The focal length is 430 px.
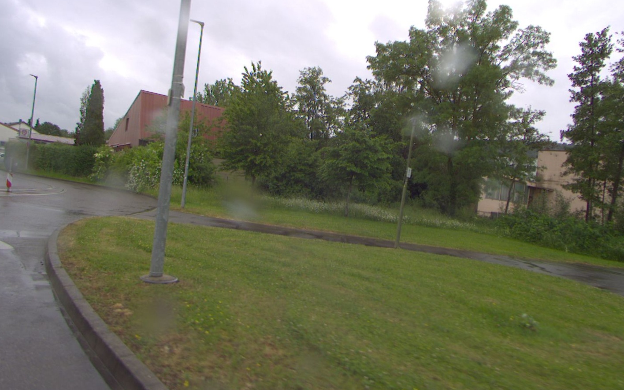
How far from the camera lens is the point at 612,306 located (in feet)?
28.2

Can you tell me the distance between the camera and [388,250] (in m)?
12.7

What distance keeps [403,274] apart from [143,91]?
3496 centimetres

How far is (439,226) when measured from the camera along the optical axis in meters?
25.2

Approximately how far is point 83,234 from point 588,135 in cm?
2604

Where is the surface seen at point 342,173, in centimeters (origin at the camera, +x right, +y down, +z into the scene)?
(170, -115, 2426)

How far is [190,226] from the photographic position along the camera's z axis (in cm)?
1271

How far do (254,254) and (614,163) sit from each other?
24800 mm

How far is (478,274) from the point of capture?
10.3 meters

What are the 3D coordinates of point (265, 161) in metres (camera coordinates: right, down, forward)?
(-2.47, -1.70, 22.78)

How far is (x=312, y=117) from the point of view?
5075 centimetres

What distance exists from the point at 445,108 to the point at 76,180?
26860 mm

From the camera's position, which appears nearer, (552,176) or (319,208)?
(319,208)

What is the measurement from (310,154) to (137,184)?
37.2ft

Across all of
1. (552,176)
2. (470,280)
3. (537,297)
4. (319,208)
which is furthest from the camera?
(552,176)

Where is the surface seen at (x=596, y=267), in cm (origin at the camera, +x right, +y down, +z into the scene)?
(1153, 281, 1755)

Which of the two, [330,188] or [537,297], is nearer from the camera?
[537,297]

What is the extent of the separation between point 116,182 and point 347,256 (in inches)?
953

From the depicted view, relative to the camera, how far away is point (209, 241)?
32.9 feet

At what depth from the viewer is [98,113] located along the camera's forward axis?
3406 cm

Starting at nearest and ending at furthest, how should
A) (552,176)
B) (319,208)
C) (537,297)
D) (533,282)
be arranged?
(537,297)
(533,282)
(319,208)
(552,176)

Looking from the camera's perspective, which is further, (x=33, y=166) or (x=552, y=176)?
(x=552, y=176)

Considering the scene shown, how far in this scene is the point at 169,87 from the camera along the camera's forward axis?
5.35 metres
